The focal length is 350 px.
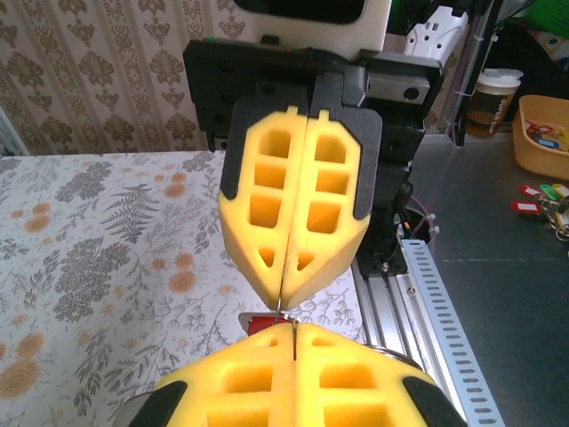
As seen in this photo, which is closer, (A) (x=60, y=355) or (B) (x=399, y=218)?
(A) (x=60, y=355)

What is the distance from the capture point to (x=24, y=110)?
0.753 metres

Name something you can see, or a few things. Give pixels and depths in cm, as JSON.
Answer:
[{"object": "yellow bin", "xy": [542, 133], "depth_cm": 79.5}, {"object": "aluminium rail", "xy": [427, 302], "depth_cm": 48.9}, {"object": "cup", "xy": [499, 93], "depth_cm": 72.3}]

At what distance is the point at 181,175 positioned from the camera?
702 mm

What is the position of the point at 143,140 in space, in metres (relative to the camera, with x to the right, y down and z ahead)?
(-0.340, -0.175, 0.814)

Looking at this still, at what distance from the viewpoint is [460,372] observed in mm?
420

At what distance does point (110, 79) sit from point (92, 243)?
359 millimetres

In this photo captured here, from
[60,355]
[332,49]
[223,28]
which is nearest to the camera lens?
[332,49]

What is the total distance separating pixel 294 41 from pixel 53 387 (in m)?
0.477

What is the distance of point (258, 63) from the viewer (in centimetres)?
12.8

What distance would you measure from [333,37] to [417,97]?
1.63 inches

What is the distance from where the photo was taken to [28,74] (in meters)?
0.698

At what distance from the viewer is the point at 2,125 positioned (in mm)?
762

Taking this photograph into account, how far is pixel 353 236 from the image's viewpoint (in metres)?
0.110

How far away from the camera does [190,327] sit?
1.521 feet

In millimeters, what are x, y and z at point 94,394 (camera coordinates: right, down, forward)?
(-226, 212, 402)

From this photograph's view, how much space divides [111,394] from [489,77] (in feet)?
2.830

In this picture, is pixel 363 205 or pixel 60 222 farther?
pixel 60 222
